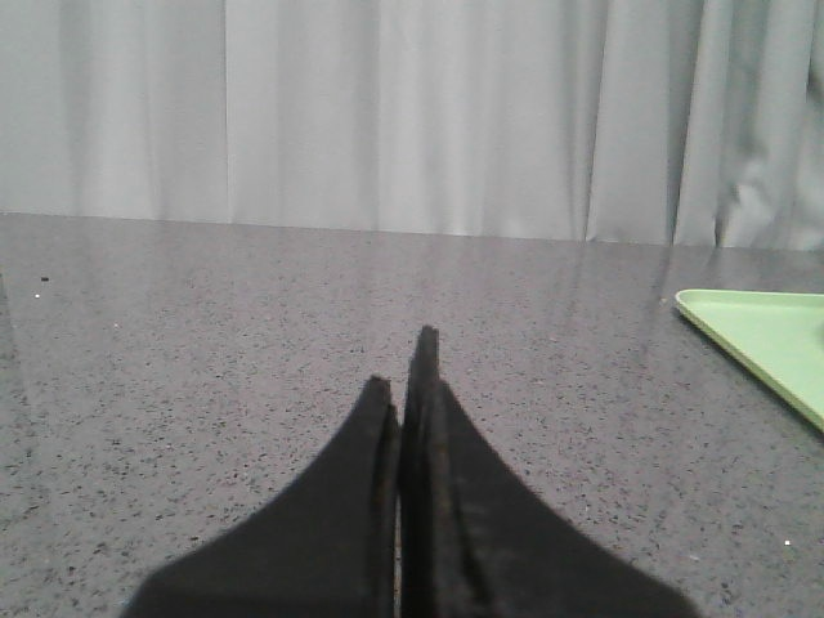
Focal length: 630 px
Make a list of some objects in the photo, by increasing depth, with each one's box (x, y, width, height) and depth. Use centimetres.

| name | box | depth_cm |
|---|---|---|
| green tray | [676, 290, 148, 141] | 48.4 |
| white curtain | [0, 0, 824, 248] | 74.0 |

